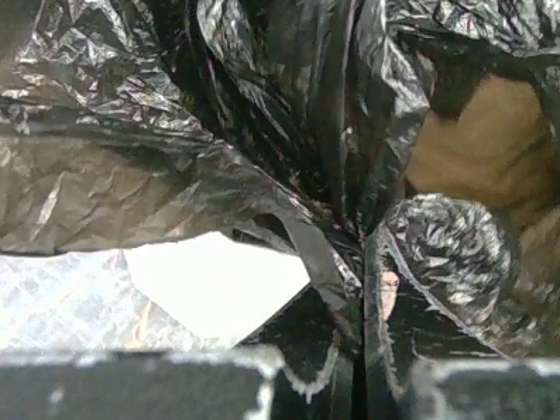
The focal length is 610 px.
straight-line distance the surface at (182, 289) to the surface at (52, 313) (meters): 0.087
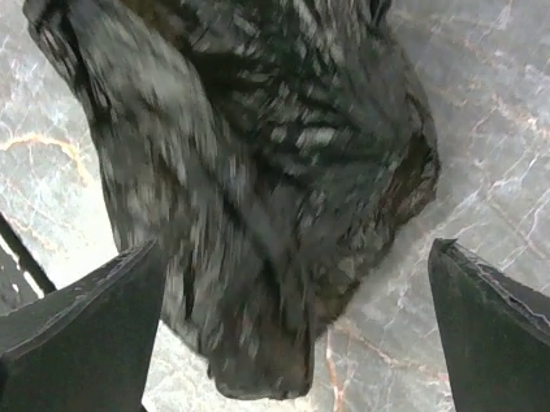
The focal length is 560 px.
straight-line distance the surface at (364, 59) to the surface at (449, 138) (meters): 0.093
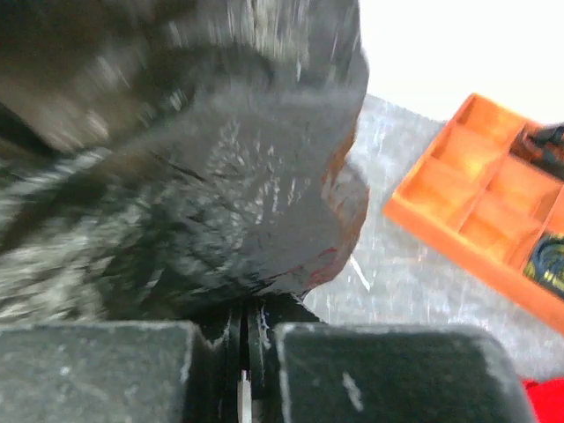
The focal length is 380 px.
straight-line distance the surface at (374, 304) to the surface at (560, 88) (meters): 0.403
